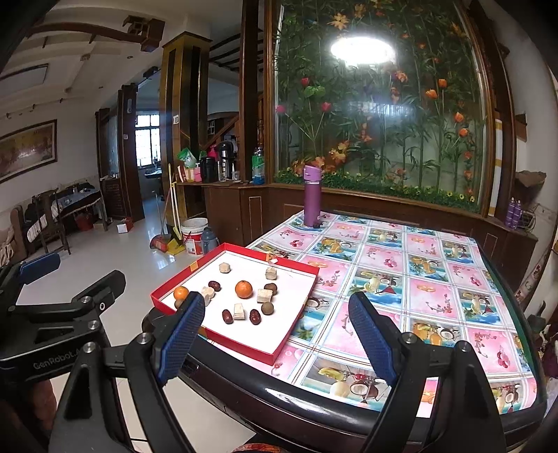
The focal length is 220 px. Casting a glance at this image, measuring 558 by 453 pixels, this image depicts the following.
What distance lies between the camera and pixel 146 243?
2352mm

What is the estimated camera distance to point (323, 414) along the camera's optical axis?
187 mm

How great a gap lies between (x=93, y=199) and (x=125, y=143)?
3.473 feet

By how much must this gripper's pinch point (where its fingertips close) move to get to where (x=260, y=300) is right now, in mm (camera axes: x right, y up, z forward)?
(-31, -84, 253)

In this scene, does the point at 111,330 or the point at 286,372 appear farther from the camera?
the point at 111,330

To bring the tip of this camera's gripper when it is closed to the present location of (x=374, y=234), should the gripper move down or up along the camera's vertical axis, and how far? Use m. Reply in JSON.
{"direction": "up", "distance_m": 0.040}

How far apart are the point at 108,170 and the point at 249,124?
12.452 feet

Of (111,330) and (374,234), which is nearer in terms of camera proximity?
(374,234)

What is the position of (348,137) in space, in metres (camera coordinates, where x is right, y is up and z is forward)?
(0.523, 0.711, 1.376)

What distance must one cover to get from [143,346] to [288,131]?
174.6 cm

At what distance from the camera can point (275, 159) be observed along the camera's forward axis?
168.8cm

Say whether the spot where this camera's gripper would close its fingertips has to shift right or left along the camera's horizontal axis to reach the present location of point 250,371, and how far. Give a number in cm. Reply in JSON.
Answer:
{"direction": "left", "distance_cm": 3.6}

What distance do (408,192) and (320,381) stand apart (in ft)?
4.863

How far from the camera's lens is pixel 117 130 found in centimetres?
260.3

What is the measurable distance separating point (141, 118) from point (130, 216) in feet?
9.814

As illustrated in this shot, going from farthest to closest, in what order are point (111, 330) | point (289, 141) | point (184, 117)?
point (184, 117) → point (289, 141) → point (111, 330)

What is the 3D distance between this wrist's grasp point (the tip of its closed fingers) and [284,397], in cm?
18.6

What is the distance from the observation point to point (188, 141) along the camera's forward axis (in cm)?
199.0

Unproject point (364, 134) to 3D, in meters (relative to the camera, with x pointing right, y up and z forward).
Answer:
(0.627, 0.722, 1.322)

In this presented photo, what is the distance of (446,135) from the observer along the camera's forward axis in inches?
41.04

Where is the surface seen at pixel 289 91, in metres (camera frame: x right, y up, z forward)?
(0.103, 1.159, 1.443)

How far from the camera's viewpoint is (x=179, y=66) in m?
1.564

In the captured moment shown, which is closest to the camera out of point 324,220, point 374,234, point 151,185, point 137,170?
point 374,234

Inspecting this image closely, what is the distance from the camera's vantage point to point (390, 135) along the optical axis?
1.251m

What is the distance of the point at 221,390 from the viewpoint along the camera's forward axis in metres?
0.229

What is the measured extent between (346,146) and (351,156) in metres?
0.081

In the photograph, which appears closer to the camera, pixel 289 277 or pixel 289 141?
pixel 289 277
